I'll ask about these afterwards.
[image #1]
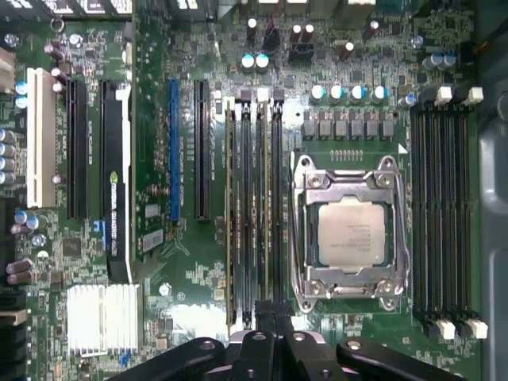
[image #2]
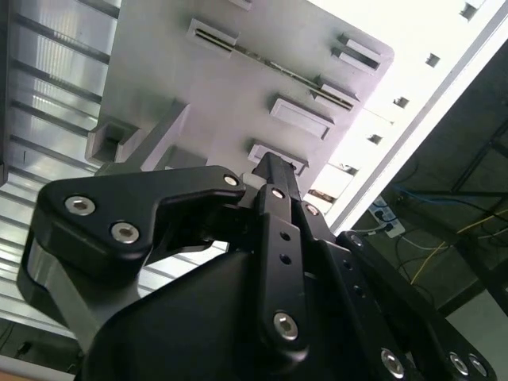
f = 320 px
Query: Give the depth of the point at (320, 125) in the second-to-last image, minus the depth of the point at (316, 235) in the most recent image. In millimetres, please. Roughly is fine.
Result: 90
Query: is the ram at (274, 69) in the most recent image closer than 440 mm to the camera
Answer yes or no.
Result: Yes
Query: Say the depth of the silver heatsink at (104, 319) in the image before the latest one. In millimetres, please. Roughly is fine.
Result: 196
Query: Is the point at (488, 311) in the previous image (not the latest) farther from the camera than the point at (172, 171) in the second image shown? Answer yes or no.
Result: Yes
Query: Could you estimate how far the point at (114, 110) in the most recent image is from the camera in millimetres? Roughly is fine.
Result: 292
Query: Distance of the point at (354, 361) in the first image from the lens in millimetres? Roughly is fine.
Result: 95
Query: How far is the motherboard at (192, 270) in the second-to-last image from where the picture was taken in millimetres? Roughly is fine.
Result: 207
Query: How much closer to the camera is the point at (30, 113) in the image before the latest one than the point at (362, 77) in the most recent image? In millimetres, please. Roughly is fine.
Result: 74
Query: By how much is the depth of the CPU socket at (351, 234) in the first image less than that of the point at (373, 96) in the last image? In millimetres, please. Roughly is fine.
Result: 80
